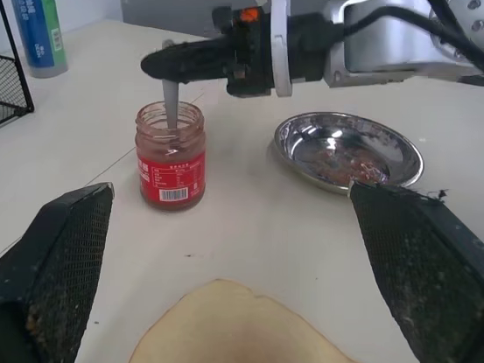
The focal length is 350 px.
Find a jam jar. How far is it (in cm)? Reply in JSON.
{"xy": [170, 156], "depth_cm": 26.7}
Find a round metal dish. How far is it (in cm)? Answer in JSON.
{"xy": [348, 149], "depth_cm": 36.7}
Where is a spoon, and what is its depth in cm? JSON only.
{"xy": [170, 103], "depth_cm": 26.7}
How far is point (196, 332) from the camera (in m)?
0.207
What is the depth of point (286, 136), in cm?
36.8
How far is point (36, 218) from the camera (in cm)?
7.1
